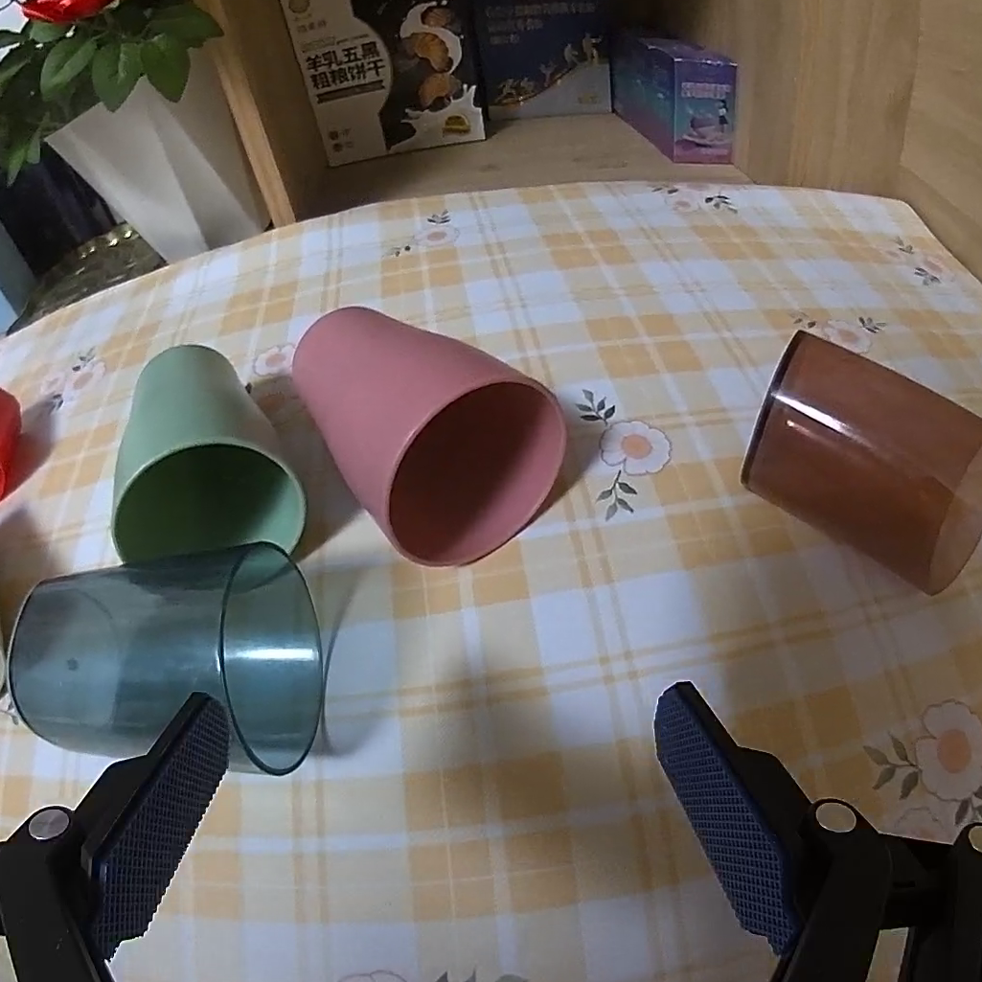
Input: Does the pink cup at <448, 443> surpass 2 in in width?
Output: Yes
Input: I need the actual distance from the green cup at <204, 477> to the box at <379, 36>, not the on-screen one. (in inches)
Output: Approximately 19.5 in.
Input: If you measured from the camera, would the box at <379, 36> or the green cup at <204, 477> be closer?
Output: The green cup.
